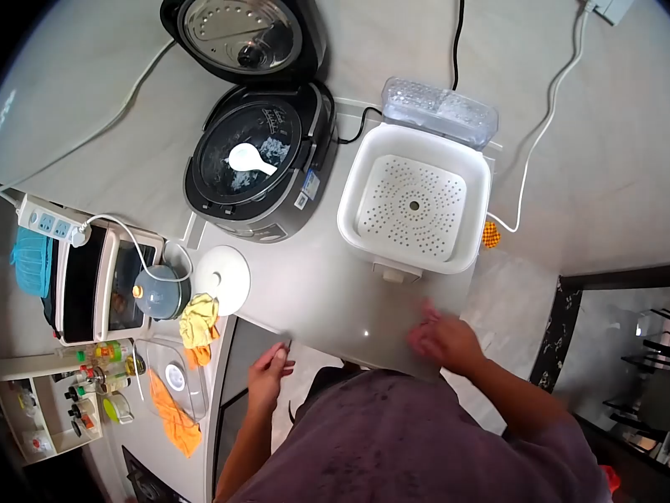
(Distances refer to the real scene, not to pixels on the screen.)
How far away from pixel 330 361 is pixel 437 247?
102.2 cm

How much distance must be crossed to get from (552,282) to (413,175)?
135.9 cm

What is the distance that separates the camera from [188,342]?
53.9 centimetres

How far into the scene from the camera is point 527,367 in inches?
42.69

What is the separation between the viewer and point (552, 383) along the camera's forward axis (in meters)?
1.02

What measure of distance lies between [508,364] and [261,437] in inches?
54.36

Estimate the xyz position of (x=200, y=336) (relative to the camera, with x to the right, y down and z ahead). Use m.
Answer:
(-0.338, 0.204, 0.551)

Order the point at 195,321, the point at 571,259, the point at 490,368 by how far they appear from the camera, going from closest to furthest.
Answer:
the point at 490,368
the point at 195,321
the point at 571,259

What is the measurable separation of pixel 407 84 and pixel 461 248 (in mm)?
314

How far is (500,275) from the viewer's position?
3.967 feet

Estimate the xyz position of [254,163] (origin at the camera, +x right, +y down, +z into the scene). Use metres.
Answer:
(-0.182, -0.197, 0.537)

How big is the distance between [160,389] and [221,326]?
0.36 m

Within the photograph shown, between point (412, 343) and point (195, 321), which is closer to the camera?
point (412, 343)

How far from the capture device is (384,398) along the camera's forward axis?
0.31 m

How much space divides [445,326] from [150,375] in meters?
0.84

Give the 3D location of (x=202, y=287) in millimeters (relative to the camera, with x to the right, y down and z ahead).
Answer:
(-350, 89, 610)

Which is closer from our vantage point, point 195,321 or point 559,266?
point 195,321

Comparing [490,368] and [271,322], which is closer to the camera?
[490,368]

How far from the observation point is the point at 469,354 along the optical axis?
390 mm

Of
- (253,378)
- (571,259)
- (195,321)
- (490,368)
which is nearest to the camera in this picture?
(490,368)

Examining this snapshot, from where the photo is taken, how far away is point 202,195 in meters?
0.44

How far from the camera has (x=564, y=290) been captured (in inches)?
43.82

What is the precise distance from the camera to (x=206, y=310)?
0.57m
